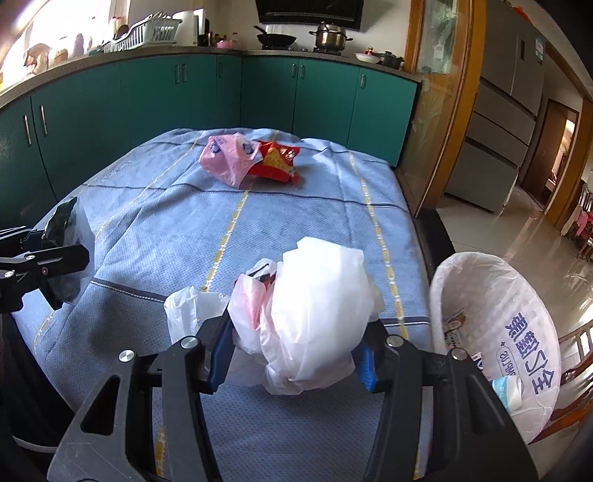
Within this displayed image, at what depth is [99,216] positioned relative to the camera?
0.217 meters

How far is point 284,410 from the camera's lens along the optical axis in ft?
0.350

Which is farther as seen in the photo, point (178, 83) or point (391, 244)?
point (178, 83)

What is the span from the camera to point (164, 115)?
785 millimetres

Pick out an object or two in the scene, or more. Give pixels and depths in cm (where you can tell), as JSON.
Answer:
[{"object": "wood-framed glass door", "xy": [437, 92]}, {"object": "red snack packet", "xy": [276, 159], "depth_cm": 30.3}, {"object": "pink plastic bag", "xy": [226, 159], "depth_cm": 25.9}, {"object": "white bag", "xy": [493, 334]}, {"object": "grey fridge", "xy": [512, 92]}]

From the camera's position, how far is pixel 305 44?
1367 millimetres

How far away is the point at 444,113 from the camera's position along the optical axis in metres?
0.848

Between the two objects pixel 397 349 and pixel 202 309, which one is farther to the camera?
pixel 202 309

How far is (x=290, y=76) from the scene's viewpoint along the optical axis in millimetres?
1296

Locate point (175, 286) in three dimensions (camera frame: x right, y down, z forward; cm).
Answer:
(-9.5, 3.6, 16.4)

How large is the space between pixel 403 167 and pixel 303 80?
0.940m

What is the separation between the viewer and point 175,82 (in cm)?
75.9

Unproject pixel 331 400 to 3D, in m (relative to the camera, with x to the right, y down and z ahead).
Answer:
(0.023, 0.098, 0.114)

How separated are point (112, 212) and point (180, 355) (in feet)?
0.865

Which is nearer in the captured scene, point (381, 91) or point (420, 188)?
point (420, 188)

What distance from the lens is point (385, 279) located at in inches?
7.54

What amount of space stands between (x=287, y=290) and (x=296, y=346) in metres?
0.022

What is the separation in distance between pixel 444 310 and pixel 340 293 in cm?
31.6
